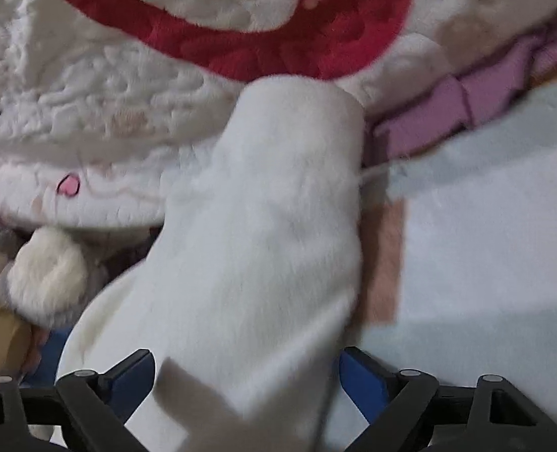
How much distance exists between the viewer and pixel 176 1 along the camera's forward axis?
20.4 cm

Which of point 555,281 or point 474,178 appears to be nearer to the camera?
point 555,281

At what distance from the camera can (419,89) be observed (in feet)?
0.668

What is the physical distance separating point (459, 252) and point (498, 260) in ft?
0.063

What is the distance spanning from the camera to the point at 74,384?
0.257 feet

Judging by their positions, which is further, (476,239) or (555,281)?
(476,239)

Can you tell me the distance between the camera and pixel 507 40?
153 millimetres

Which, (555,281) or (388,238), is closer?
(555,281)

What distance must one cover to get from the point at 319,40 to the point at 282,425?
0.205 m

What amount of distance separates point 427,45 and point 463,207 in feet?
0.309

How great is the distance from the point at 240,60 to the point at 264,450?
0.226 meters

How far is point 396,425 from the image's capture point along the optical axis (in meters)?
0.067

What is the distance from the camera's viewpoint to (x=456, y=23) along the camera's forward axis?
0.162m

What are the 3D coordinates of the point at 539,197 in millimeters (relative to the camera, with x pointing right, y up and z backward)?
(108, 15, -129)

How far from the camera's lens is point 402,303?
0.511 feet

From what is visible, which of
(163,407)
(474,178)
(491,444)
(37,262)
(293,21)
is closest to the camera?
(491,444)

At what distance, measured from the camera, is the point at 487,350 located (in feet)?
0.382

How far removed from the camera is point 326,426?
0.127m

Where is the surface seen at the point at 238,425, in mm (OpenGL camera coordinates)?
(-13, -69, -117)

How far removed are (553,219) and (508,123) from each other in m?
0.060

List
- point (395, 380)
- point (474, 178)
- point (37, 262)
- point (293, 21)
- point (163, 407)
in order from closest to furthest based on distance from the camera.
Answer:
point (395, 380) < point (163, 407) < point (474, 178) < point (293, 21) < point (37, 262)

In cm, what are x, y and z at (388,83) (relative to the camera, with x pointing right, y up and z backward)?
(6.7, 8.7, -21.0)

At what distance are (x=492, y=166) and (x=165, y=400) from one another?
0.570 ft
